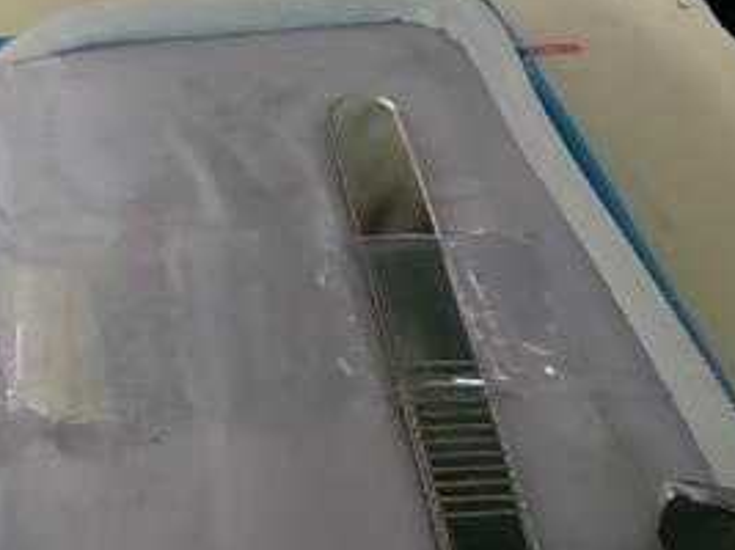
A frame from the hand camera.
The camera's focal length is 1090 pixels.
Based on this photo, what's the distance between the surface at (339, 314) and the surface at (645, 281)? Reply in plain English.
Close to 0.036 meters.
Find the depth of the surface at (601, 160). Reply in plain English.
0.161 meters from the camera.
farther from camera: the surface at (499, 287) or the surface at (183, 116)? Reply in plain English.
The surface at (183, 116), by depth.
